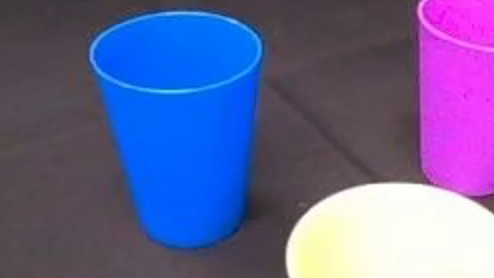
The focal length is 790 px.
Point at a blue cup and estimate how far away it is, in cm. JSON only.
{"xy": [179, 73], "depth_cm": 33.1}
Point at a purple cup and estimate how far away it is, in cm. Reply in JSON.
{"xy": [493, 113], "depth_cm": 33.2}
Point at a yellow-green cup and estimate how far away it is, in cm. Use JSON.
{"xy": [409, 277], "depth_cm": 24.1}
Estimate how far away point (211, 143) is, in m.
0.29
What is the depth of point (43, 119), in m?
0.40
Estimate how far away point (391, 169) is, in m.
0.38
